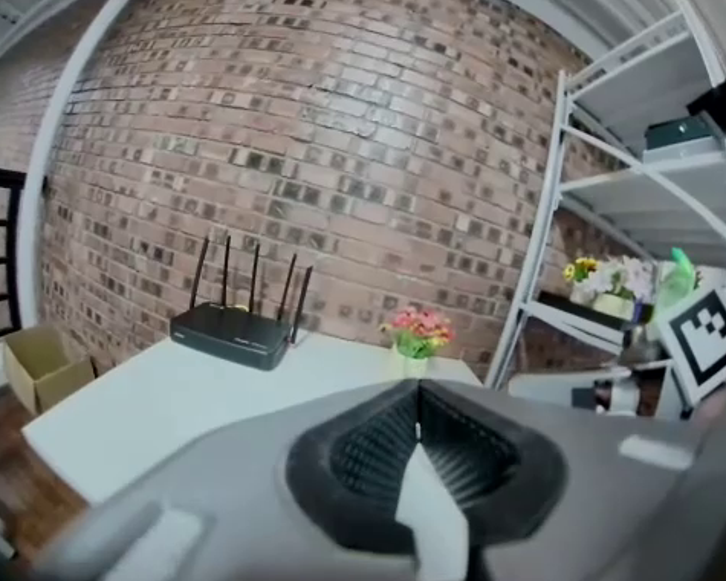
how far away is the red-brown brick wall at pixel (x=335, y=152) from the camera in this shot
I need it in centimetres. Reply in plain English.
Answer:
Roughly 59.0 cm.
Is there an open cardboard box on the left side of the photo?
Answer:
Yes, an open cardboard box is on the left side.
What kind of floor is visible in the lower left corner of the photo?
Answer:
The floor there is brown and looks like wood.
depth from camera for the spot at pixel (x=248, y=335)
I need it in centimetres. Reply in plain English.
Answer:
I'd say 48.4 cm.
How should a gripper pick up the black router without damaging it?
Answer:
Grip it by its solid body and avoid pulling or bending the antennas.
